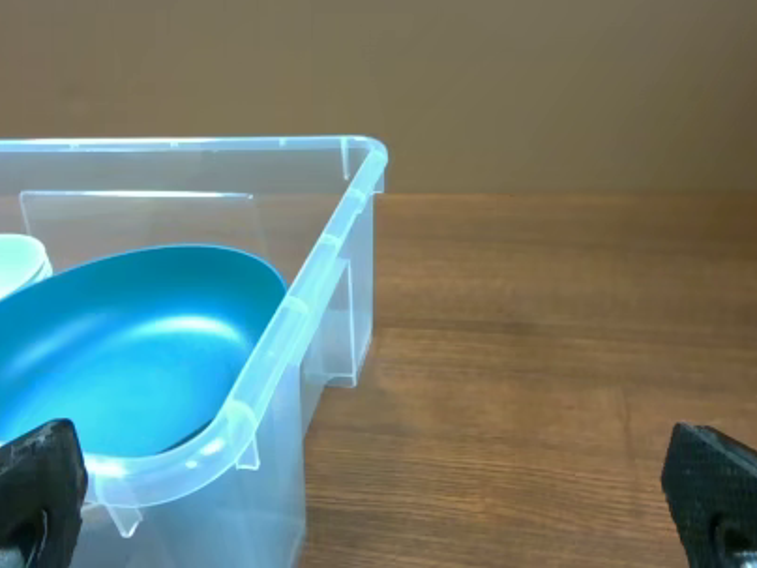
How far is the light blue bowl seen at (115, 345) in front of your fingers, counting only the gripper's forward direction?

9.7 in

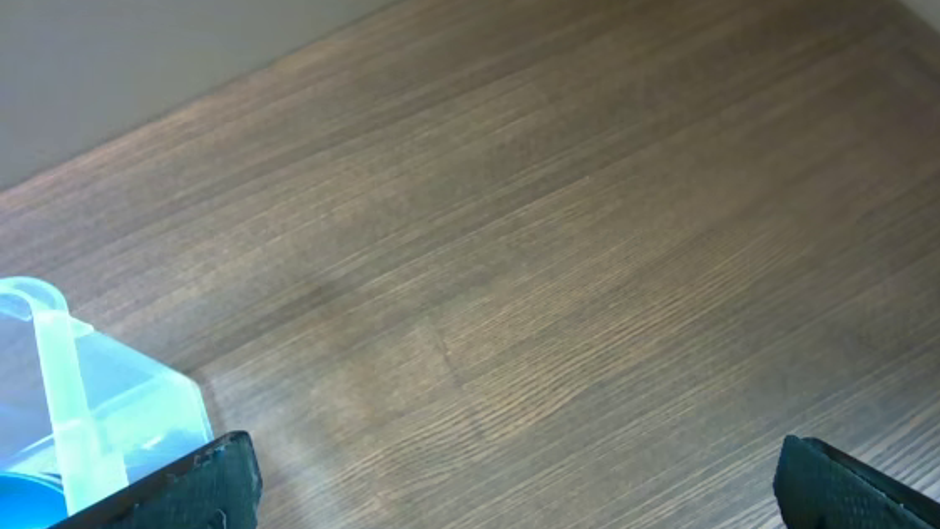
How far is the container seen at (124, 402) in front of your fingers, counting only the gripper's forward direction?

6.3 in

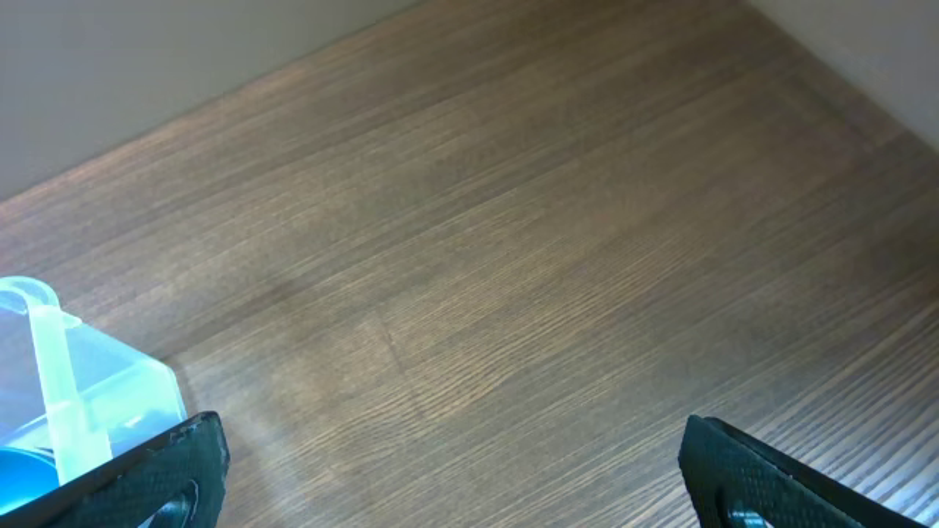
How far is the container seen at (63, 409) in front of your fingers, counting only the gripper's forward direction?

4.1 in

